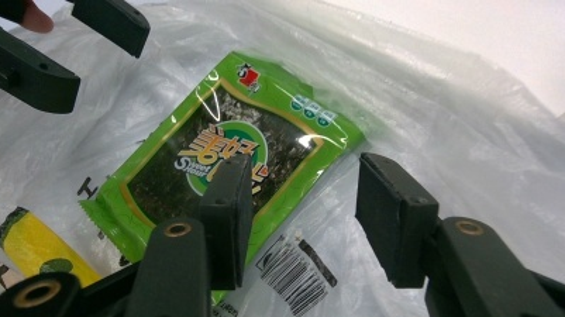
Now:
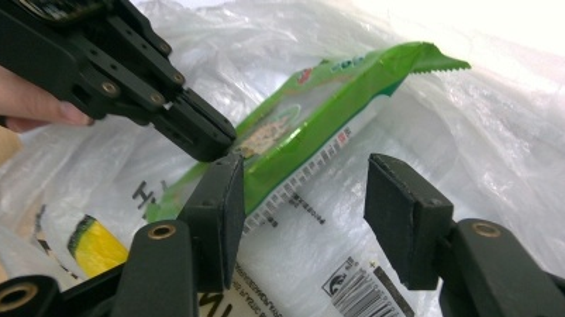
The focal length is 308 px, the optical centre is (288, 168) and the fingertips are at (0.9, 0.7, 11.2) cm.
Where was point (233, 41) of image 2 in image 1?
[176, 39]
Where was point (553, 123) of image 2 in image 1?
[444, 105]
